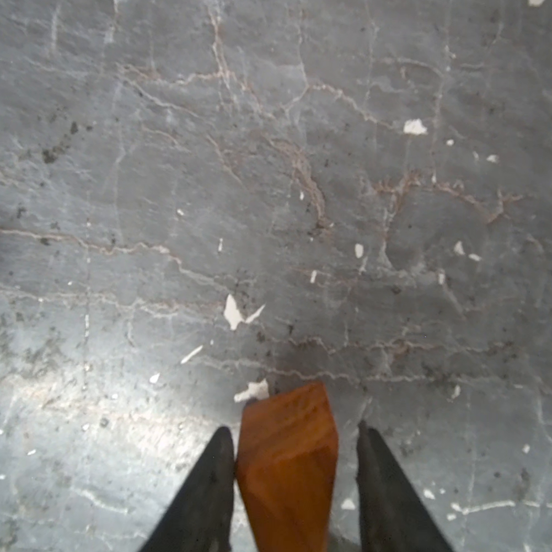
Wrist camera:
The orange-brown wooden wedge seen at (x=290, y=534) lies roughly 2cm from the fingertips.
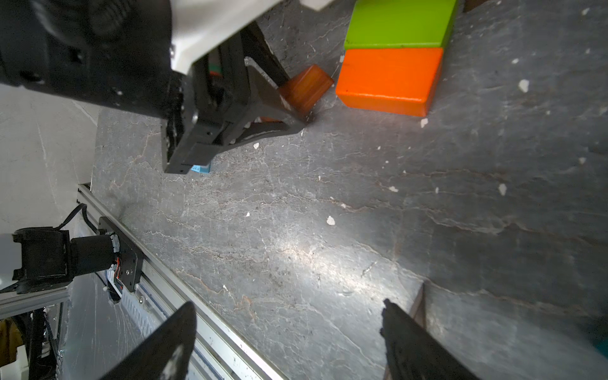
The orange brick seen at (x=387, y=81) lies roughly 14cm from the fingertips.
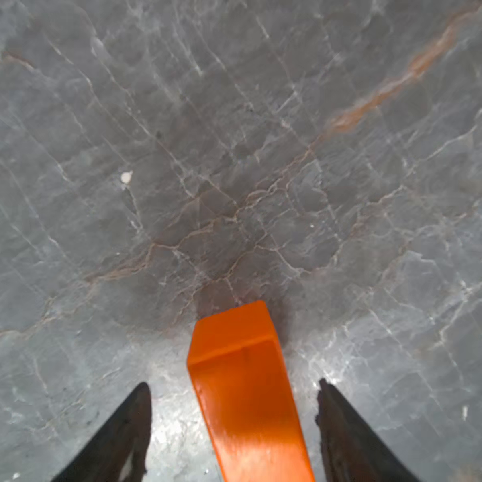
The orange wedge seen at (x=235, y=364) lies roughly 2cm from the fingertips.
